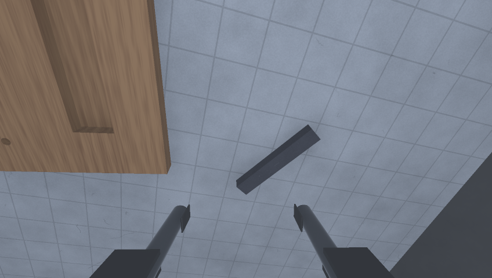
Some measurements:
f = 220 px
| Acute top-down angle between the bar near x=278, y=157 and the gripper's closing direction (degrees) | 43 |
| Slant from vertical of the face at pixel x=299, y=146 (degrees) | 90 |
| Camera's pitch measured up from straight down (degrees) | 28 |
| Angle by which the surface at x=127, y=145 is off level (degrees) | 0 |
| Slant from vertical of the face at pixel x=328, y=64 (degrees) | 90 |
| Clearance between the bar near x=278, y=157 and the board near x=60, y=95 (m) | 0.055 |
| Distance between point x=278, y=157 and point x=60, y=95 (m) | 0.149 |
